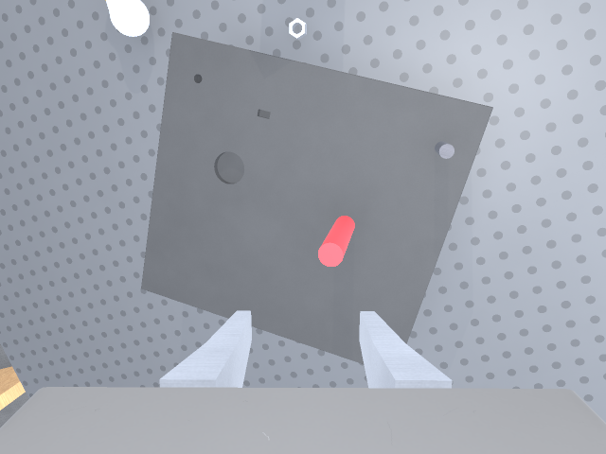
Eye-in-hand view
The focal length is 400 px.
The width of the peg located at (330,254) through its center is 1.4 centimeters.
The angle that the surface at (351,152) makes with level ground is 0°.
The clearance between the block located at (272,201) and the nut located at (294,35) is 2.2 centimeters.
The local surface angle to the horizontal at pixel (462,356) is 0°.
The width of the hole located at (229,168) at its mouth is 2.3 centimeters.
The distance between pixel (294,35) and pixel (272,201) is 14.0 centimeters.
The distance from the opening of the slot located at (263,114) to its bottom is 0.4 centimeters.
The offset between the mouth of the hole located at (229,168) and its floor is 0.5 centimeters.
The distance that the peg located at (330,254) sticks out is 6.4 centimeters.
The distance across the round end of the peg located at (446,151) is 0.8 centimeters.
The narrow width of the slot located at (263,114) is 0.5 centimeters.
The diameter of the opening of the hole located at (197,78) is 0.6 centimeters.
